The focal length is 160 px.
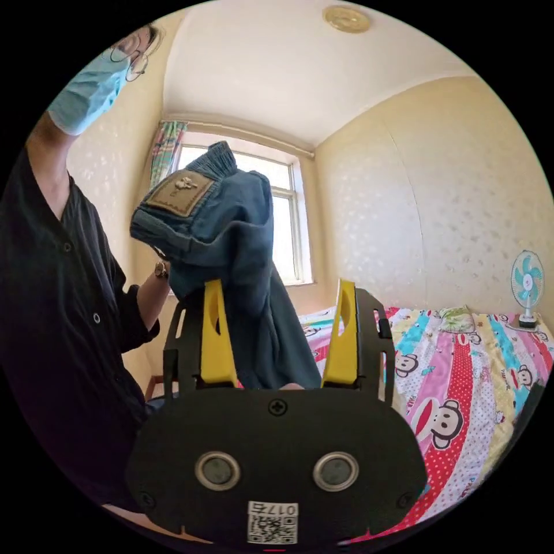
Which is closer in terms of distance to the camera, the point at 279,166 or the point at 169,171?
the point at 169,171

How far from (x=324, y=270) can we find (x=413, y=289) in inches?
47.60

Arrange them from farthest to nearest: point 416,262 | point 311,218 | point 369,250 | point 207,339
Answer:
point 311,218 → point 369,250 → point 416,262 → point 207,339

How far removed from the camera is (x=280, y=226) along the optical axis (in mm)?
2212

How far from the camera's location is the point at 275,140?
1.808 metres

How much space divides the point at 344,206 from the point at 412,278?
120.6 cm

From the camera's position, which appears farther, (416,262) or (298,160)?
(298,160)

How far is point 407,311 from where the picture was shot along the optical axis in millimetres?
1184

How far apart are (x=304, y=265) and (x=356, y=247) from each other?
2.479 feet

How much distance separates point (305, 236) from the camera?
2194mm

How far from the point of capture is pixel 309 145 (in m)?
2.036

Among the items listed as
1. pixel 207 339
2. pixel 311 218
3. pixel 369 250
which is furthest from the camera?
pixel 311 218

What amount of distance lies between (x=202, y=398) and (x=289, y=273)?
7.358 feet

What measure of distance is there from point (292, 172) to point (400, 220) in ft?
5.896

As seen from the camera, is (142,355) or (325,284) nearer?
(142,355)

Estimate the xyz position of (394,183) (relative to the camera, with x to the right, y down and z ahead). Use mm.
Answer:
(1209, -1037, 1243)

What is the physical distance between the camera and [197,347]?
0.069m

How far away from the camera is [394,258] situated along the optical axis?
1399 mm

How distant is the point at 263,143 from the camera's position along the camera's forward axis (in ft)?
5.772

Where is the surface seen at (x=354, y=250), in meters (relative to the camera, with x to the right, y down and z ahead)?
(0.925, -0.405, 1.820)

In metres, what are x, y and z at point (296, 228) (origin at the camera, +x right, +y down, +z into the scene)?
(0.272, -0.799, 2.284)

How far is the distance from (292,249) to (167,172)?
6.066ft

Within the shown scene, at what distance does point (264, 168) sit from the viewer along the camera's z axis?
208.2cm
